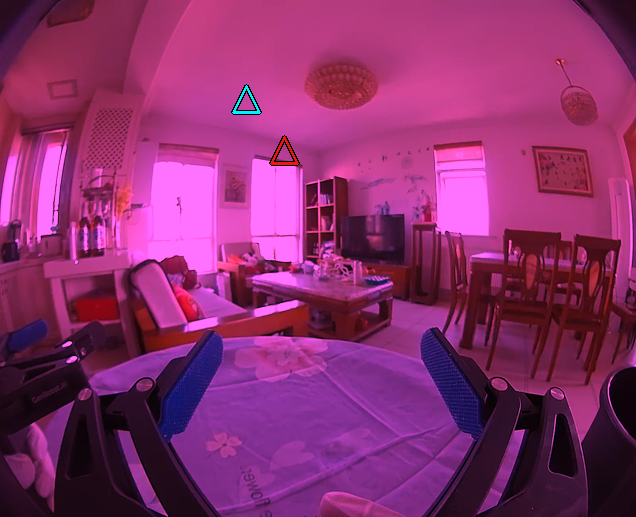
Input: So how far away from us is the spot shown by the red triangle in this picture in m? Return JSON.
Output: {"answer_m": 4.18}
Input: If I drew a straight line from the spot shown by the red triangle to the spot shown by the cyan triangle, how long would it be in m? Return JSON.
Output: {"answer_m": 1.75}
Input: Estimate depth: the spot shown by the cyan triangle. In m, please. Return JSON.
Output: {"answer_m": 2.45}
